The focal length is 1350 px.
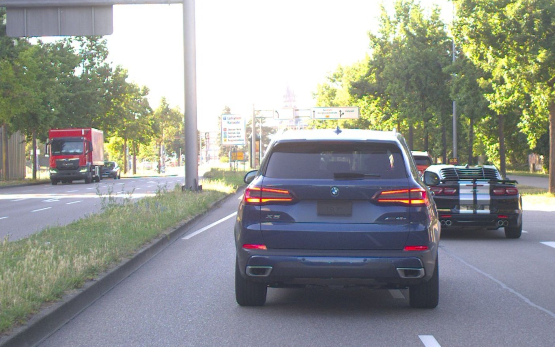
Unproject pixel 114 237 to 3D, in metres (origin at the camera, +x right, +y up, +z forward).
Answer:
(-2.38, -0.93, 19.70)

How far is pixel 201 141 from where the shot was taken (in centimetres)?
4111

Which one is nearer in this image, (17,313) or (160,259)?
(17,313)

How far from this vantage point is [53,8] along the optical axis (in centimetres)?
4164

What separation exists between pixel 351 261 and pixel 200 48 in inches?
1172

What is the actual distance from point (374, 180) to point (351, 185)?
0.23 m

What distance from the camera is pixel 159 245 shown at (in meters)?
19.4

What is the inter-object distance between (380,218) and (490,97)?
42766 millimetres

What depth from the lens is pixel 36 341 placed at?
401 inches

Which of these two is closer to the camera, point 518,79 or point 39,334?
point 39,334

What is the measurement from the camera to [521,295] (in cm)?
1463

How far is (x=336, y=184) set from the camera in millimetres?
11815

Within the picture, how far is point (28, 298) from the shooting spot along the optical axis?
11.5 meters

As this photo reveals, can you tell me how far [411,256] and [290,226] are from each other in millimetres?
1091

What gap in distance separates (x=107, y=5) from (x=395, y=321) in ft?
100

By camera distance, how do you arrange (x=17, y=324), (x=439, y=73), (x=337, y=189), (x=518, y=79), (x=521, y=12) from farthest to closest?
(x=439, y=73), (x=518, y=79), (x=521, y=12), (x=337, y=189), (x=17, y=324)

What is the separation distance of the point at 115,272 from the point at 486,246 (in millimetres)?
9116

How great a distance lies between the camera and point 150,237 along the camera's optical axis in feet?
66.2

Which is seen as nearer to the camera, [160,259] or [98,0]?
[160,259]

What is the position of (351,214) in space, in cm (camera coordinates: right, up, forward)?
(65, -35, 1183)

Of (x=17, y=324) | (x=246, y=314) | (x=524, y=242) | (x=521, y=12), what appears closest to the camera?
(x=17, y=324)

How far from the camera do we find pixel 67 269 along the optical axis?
44.9 feet

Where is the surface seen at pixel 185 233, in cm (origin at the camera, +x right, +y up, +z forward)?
(-157, -102, 2321)
